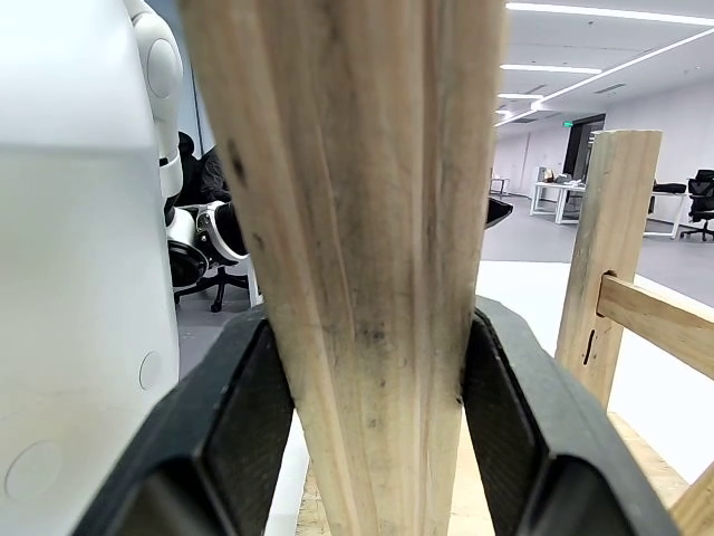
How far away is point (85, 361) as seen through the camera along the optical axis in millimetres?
142

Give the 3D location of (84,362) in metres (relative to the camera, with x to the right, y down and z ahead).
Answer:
(-0.120, 0.033, 0.142)

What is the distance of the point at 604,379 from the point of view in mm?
236

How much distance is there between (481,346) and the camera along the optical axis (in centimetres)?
7.1

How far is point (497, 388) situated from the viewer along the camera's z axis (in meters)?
0.063

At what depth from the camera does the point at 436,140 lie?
0.056 metres

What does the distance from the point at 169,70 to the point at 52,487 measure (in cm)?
25.3

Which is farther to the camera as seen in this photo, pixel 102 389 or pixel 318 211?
pixel 102 389

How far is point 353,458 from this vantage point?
0.094m

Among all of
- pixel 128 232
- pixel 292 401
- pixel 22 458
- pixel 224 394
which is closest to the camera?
pixel 224 394

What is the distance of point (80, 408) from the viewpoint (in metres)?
0.140

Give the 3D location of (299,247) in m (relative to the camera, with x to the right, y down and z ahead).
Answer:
(-0.013, -0.007, 0.063)

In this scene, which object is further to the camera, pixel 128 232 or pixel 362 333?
pixel 128 232

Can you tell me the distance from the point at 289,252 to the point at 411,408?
48 mm

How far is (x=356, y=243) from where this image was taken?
62 mm

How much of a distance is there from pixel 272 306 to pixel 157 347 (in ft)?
0.526

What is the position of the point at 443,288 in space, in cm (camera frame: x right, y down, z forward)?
(1.5, 0.1, 6.7)

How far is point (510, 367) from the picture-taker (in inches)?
2.38

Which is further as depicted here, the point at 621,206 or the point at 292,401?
the point at 621,206

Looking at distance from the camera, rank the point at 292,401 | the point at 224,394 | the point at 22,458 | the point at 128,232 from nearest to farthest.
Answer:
1. the point at 224,394
2. the point at 292,401
3. the point at 22,458
4. the point at 128,232
